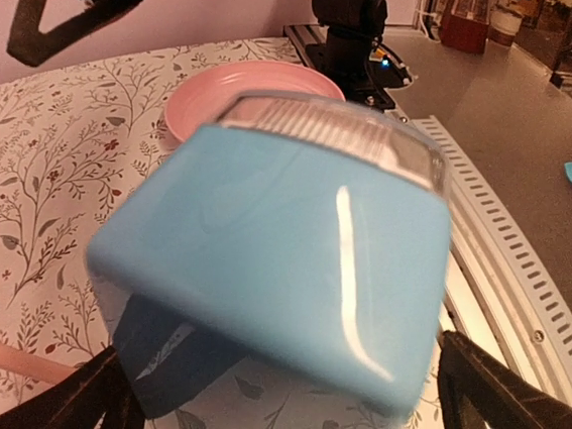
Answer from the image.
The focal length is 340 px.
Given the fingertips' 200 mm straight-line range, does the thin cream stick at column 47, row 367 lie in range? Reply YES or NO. YES.
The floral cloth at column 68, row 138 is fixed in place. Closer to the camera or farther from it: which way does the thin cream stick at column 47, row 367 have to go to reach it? Farther.
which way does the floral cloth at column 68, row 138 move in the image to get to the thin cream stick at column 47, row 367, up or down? Down.
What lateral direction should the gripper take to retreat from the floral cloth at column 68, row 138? Right.
